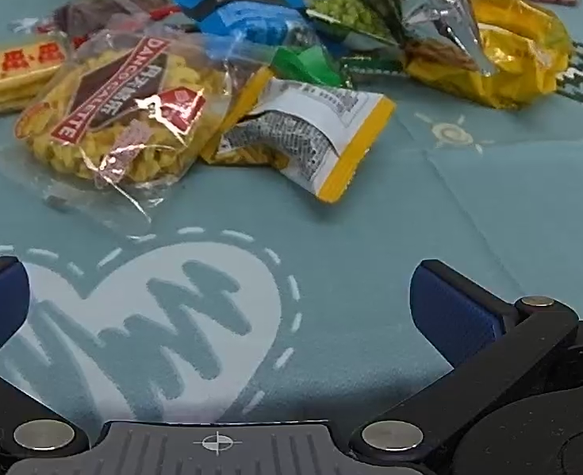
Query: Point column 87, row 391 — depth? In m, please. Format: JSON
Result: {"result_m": 0.18}
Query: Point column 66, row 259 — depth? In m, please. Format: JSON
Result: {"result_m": 0.23}
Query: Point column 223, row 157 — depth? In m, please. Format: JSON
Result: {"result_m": 0.29}
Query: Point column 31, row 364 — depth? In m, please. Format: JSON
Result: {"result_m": 0.18}
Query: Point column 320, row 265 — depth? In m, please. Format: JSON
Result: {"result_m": 0.24}
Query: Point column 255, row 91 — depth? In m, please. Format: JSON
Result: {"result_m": 0.29}
